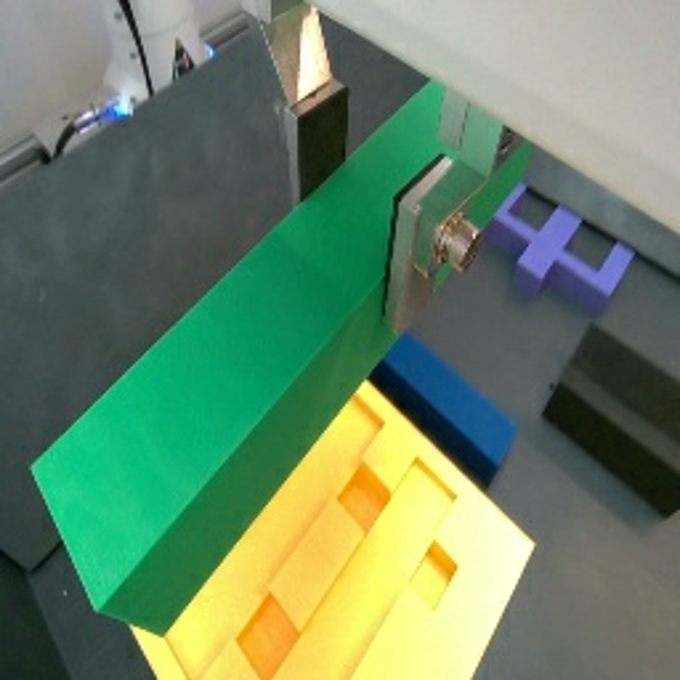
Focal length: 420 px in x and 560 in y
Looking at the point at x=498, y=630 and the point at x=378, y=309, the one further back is the point at x=498, y=630.
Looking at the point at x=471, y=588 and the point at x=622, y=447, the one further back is the point at x=622, y=447.
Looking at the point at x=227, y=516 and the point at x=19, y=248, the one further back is the point at x=19, y=248.
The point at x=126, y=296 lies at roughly 39.3 centimetres from the camera.
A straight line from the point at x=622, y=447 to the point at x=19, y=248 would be 53.4 centimetres long.
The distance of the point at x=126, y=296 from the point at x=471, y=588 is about 35.2 centimetres.
